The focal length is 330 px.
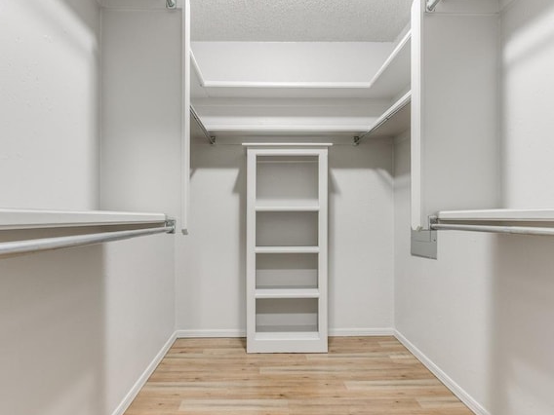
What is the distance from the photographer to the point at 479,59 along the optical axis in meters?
1.32

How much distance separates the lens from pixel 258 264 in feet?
8.17

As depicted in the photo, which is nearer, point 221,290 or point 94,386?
point 94,386

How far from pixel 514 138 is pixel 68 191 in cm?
163

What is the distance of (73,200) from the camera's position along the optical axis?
45.4 inches

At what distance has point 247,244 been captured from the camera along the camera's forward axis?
2.26m

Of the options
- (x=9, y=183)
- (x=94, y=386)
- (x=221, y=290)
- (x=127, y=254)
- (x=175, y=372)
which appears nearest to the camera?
(x=9, y=183)

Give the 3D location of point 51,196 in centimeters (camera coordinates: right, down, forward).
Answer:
(-71, -3, 103)

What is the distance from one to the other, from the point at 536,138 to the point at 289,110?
1608mm

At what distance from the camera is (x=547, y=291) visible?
115 centimetres

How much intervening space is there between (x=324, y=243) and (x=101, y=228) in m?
1.41

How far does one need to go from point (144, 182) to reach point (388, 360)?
5.94ft

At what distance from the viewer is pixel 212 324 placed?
2.49 metres

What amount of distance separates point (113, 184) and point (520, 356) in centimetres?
170

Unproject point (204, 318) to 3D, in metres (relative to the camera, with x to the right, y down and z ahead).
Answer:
(-0.55, 0.84, 2.49)

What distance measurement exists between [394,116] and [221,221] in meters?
1.39

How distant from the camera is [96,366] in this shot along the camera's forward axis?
1.28 meters

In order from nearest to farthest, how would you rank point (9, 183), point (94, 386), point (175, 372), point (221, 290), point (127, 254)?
point (9, 183) < point (94, 386) < point (127, 254) < point (175, 372) < point (221, 290)

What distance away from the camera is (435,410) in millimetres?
1555

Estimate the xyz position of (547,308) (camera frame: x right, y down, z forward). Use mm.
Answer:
(927, 347, 1143)

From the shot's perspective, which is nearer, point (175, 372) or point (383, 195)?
point (175, 372)

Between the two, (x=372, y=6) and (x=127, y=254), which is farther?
(x=372, y=6)

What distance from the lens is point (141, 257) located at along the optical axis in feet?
5.97
